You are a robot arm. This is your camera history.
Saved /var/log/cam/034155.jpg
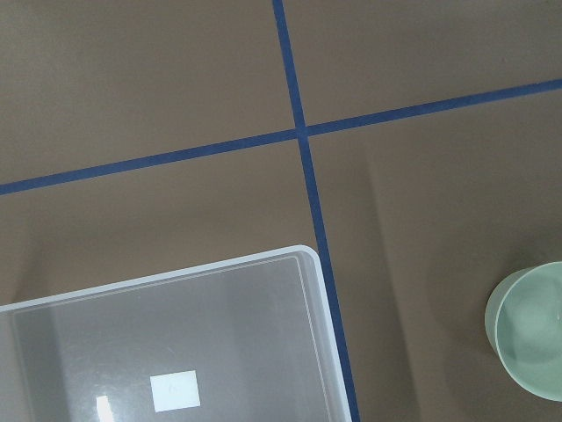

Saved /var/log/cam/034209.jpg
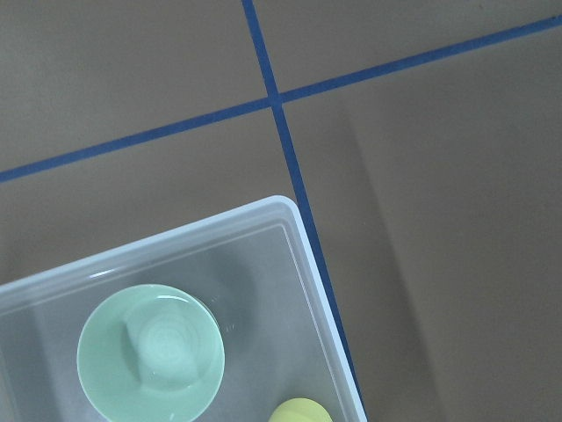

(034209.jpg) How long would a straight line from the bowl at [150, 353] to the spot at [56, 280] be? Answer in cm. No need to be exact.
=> 11
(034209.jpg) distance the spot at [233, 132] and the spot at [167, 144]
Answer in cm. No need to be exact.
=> 6
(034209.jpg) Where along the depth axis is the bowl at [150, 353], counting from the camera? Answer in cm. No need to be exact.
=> 37
